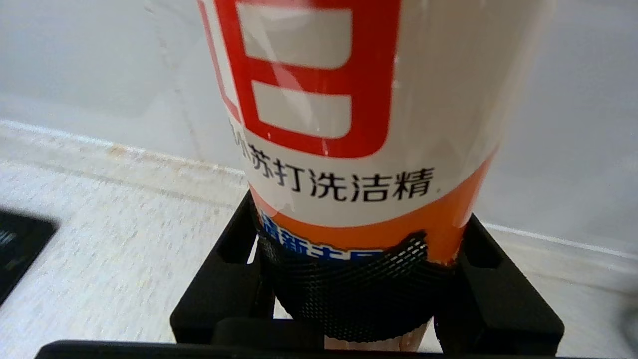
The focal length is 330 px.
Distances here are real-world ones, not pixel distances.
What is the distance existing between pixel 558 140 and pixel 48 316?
42.6 centimetres

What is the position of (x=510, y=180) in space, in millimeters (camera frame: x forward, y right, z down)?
(288, 169, -3)

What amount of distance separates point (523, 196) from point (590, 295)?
0.126 m

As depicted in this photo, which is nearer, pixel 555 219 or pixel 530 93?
pixel 530 93

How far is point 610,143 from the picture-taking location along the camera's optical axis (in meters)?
0.239

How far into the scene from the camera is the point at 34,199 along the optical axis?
1.023ft

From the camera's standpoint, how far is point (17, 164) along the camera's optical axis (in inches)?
13.22

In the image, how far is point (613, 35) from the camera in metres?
0.184

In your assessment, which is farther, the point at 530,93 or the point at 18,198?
the point at 18,198

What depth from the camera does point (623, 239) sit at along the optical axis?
31.1 cm

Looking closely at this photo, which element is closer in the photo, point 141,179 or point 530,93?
point 530,93

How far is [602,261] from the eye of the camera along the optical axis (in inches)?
12.75

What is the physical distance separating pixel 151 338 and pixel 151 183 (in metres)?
0.153

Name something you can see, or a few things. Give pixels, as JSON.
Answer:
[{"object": "glossy detergent bottle", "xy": [349, 125]}]

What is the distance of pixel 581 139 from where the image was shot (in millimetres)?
241

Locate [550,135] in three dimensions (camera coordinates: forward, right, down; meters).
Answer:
(0.245, 0.174, -0.036)

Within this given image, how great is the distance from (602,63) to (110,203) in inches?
16.21

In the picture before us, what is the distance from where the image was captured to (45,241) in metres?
0.289
